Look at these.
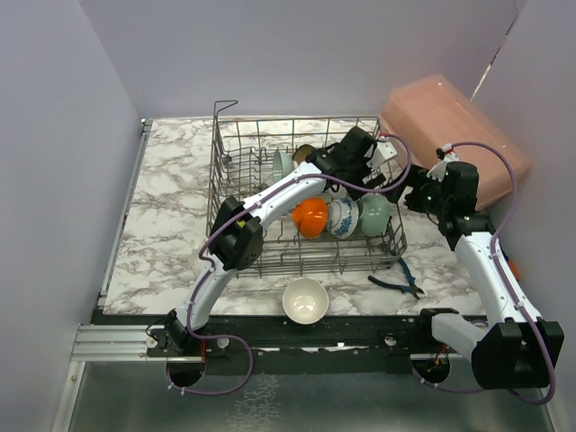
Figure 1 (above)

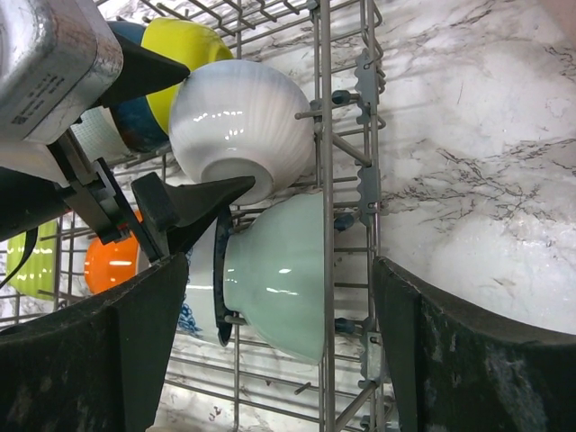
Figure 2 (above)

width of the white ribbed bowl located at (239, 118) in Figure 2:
108 millimetres
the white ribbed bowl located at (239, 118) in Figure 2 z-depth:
237 millimetres
